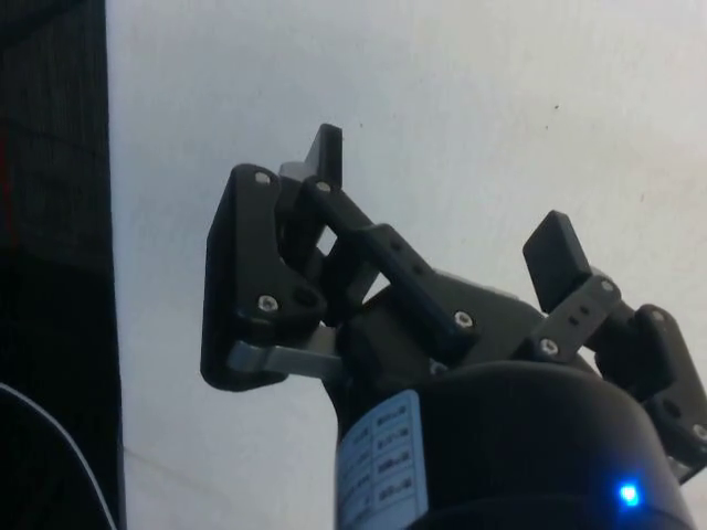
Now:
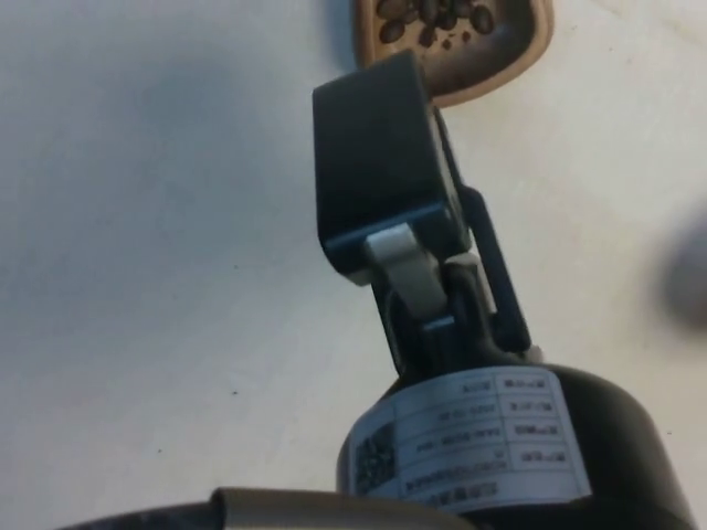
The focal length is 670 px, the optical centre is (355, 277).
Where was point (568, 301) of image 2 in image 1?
[680, 129]
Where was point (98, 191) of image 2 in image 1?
[250, 65]
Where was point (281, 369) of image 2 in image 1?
[411, 221]
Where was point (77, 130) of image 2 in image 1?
[229, 14]
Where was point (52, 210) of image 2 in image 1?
[219, 86]
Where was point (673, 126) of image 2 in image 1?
out of view
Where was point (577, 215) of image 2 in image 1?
[672, 33]
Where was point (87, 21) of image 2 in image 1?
out of view
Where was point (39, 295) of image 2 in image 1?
[218, 163]
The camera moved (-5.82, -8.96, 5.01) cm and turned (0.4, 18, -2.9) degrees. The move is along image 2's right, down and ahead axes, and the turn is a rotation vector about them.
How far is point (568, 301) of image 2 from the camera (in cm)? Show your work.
Match in image 1: (680, 129)
Lens distortion: small
Without the rotation = (680, 129) rotated by (-0.4, -18, 2.9) degrees = (454, 157)
Parallax in y = 157 - 301 = -144 px
Pixels from centre = 157 - 277 = -120 px
Depth = (focal length * move down - pixels from centre * move ahead) / parallax = (670 * (-8.96) - (-120) * 5.01) / (-144) = (-6003.2 - (-601.2)) / (-144) = -5402 / (-144) = 37.5 cm
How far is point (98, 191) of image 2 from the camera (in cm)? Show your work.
Match in image 1: (250, 65)
Lens distortion: small
Without the rotation = (250, 65) rotated by (-0.4, -18, 2.9) degrees = (28, 37)
Parallax in y = 37 - 191 = -154 px
Pixels from centre = 37 - 277 = -240 px
Depth = (focal length * move down - pixels from centre * move ahead) / parallax = (670 * (-8.96) - (-240) * 5.01) / (-154) = (-6003.2 - (-1202.4)) / (-154) = -4800.8 / (-154) = 31.2 cm
